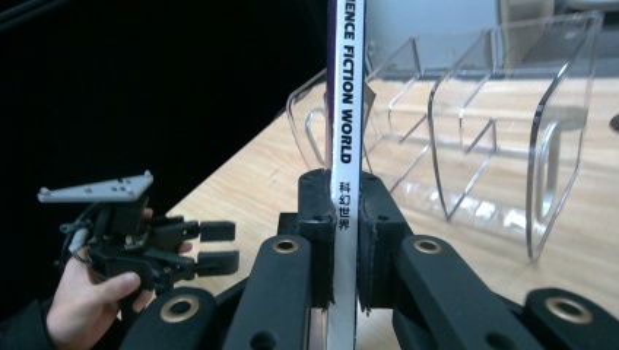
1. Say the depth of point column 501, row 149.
36.4 centimeters
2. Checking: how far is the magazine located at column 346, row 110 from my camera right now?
8.3 centimeters
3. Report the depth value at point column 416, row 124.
45.3 centimeters
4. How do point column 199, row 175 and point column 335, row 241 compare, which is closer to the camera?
point column 335, row 241
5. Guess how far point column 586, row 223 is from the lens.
26.5 centimeters
